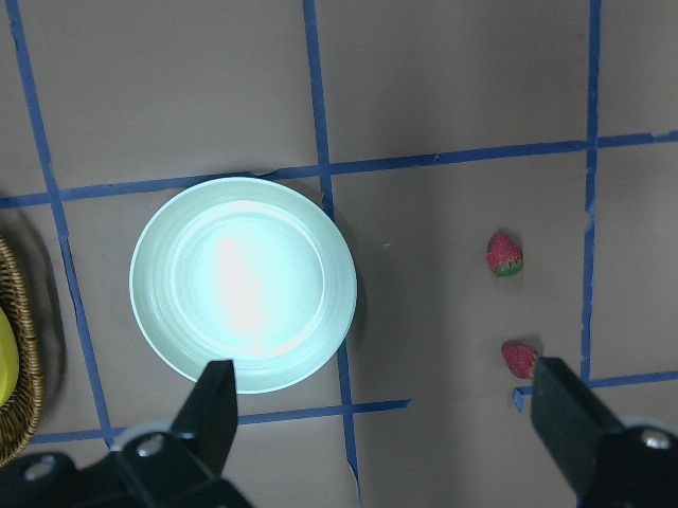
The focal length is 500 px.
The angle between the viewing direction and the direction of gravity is 14 degrees.
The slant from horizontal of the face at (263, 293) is 1 degree.
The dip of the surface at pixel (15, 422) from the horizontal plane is 32 degrees.
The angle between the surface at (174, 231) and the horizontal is 20 degrees.
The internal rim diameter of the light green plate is 0.19 meters.
